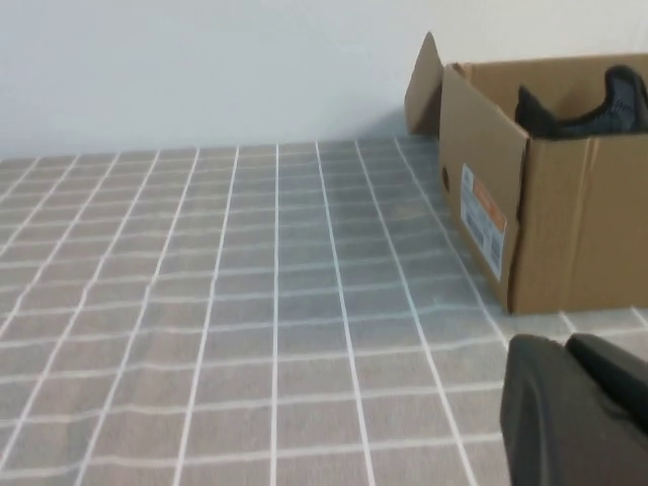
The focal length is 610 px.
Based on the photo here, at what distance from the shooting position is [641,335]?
0.392 metres

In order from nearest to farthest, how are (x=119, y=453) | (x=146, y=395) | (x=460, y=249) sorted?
(x=119, y=453) < (x=146, y=395) < (x=460, y=249)

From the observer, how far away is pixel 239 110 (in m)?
0.739

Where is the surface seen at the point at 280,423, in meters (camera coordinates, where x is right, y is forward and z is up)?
(-0.022, 0.339, -0.092)

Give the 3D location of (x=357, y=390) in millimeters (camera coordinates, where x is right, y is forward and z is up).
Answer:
(22, 360, -78)

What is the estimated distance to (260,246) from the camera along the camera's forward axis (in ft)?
1.714

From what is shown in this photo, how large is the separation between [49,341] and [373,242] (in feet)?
0.849

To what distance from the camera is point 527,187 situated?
36.9 cm

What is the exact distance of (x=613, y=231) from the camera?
38.4 centimetres

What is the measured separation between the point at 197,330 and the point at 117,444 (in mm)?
104

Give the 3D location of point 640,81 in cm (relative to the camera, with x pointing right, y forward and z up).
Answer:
(25.1, 48.6, 13.8)

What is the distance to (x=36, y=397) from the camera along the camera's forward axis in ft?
1.213

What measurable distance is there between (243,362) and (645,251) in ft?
0.864

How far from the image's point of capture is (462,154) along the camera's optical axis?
0.494 m

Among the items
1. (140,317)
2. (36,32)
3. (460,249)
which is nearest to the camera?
(140,317)

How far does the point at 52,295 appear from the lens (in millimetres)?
470

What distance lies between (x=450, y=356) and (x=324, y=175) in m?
0.323

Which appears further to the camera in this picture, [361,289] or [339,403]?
[361,289]

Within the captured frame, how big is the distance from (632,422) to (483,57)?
70.6 centimetres

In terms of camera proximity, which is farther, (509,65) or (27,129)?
(27,129)

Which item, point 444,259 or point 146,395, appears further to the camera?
point 444,259

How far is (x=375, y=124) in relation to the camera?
757 mm

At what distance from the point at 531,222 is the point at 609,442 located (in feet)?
1.048
